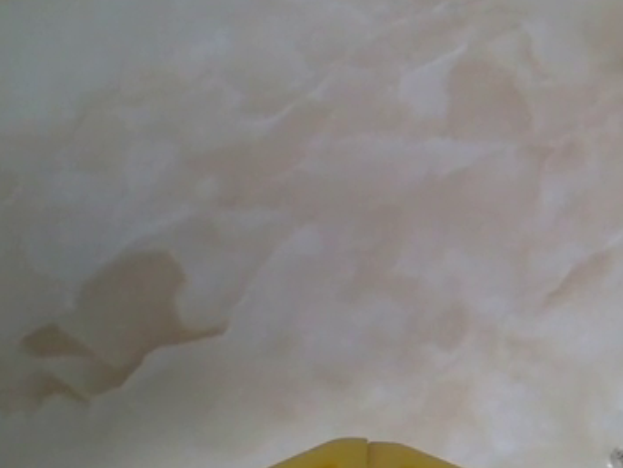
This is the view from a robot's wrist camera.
Depth estimate for pixel <290, 11>, please. Roughly is fine. 18cm
I want to know how far pixel <6, 85> is from the camera. Roughly is fine. 17cm
Give the depth of pixel <196, 149> relative to the camera. Roughly is fine. 17cm
I'd like to know the distance between pixel <290, 11> and pixel <6, 85>. Roughly is fine. 7cm
For this image, determine the depth of pixel <465, 177>. Roughly is fine. 17cm
Less than 8cm from the camera: is that where pixel <572, 232> is? (Y/N) N
Distance of pixel <214, 59> from the lens? Roughly is fine. 18cm
